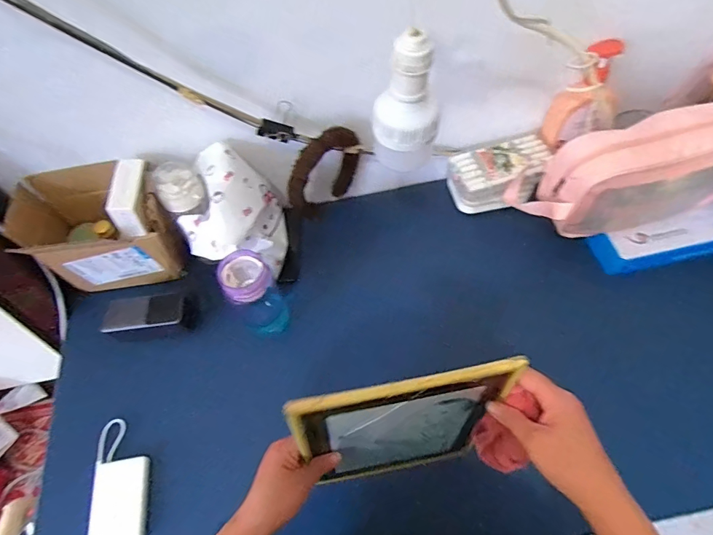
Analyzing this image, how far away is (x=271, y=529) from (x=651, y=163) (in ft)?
2.136

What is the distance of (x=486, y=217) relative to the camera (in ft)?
2.702

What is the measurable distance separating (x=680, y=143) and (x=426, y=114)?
41.3cm

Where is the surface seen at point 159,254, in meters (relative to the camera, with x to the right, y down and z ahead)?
(-0.340, -0.023, 0.698)

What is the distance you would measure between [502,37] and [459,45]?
0.217 ft

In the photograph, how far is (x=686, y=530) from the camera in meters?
1.373

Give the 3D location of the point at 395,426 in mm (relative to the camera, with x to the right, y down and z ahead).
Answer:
(40, 163, 424)

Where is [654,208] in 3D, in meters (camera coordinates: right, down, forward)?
(0.455, -0.089, 0.651)

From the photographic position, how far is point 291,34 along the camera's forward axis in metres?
0.686

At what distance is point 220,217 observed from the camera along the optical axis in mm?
598

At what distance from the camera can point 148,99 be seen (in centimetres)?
116.4

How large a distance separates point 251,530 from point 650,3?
3.125 feet

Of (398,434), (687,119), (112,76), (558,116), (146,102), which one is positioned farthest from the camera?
(146,102)

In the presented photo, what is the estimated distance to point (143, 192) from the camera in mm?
630

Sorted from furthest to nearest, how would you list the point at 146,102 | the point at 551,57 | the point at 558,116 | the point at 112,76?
the point at 146,102, the point at 112,76, the point at 558,116, the point at 551,57

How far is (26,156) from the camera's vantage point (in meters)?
1.019

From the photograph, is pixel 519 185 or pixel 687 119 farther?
pixel 519 185

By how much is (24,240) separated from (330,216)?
1.690 feet

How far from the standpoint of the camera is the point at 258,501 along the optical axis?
0.405 metres

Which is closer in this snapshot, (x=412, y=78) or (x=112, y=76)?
(x=412, y=78)

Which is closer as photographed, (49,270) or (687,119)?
(687,119)

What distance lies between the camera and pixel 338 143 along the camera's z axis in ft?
2.149

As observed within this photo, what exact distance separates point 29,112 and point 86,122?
6.76 inches
